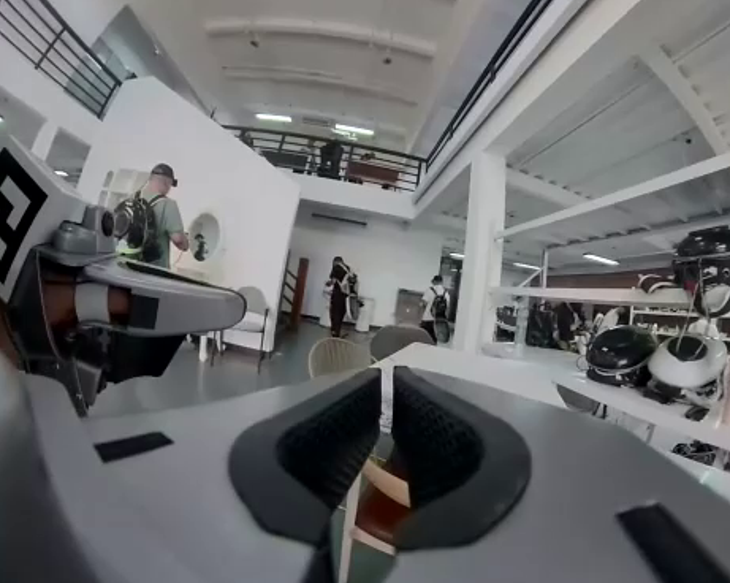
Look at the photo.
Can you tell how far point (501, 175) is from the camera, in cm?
Depth: 169.1 cm.
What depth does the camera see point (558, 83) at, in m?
It's about 0.782 m away.
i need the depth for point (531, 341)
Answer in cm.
Roughly 162.7 cm.
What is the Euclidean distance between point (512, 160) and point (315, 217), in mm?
My estimate is 3888 mm.
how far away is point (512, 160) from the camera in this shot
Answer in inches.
80.8 in or so.
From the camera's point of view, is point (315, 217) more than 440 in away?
Nope.
